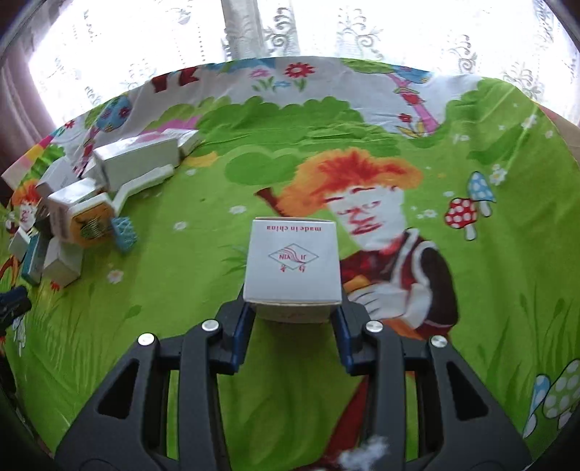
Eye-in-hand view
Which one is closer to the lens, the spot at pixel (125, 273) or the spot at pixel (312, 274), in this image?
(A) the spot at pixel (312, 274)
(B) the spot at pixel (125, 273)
(A)
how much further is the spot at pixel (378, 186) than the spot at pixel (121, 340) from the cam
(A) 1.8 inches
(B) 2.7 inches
(B)
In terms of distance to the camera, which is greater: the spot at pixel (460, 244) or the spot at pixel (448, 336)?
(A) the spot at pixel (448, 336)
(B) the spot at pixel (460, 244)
(B)
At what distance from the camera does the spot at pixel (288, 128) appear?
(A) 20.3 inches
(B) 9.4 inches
(B)
